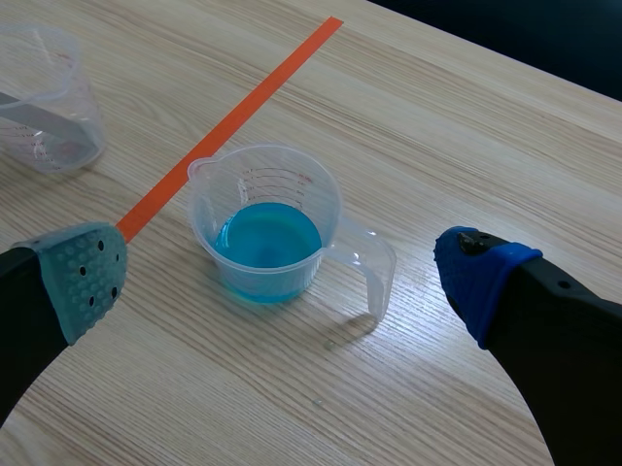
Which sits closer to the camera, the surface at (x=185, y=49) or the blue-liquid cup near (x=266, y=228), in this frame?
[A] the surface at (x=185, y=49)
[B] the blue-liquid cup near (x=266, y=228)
[B] the blue-liquid cup near (x=266, y=228)
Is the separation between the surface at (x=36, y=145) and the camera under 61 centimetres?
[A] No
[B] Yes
[B] Yes
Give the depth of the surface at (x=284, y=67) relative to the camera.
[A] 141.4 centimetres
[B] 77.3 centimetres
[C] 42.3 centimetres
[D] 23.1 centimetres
[C] 42.3 centimetres
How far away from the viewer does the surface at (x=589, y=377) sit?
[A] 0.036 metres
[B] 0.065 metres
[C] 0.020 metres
[B] 0.065 metres
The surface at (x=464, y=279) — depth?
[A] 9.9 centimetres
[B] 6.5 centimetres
[A] 9.9 centimetres
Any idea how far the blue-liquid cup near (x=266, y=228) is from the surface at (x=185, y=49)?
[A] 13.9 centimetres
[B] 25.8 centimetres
[B] 25.8 centimetres
